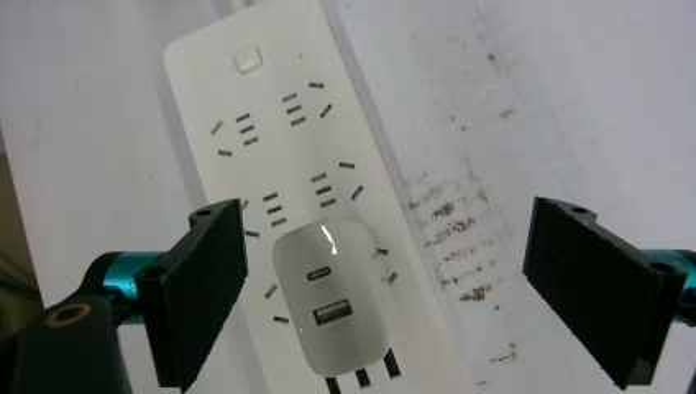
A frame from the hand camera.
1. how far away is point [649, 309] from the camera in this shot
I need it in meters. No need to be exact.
0.06 metres
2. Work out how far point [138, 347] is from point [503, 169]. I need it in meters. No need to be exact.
0.22 metres
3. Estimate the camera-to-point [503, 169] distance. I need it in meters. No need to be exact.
0.18 metres
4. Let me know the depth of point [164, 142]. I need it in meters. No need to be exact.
0.21 metres
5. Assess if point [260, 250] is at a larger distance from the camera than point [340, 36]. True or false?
false
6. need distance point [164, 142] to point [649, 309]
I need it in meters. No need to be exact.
0.23 metres
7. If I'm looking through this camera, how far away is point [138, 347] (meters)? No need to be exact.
0.20 metres
